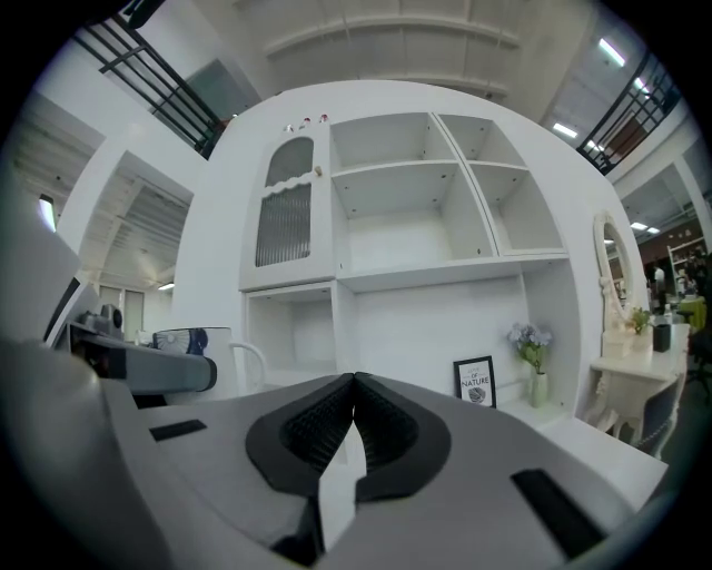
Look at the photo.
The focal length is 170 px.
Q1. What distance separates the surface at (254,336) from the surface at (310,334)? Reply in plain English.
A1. About 9in.

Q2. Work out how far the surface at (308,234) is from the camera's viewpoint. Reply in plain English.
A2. I'd estimate 16in.

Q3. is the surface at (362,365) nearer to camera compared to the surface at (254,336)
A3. nope

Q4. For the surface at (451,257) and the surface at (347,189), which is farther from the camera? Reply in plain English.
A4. Probably the surface at (451,257).

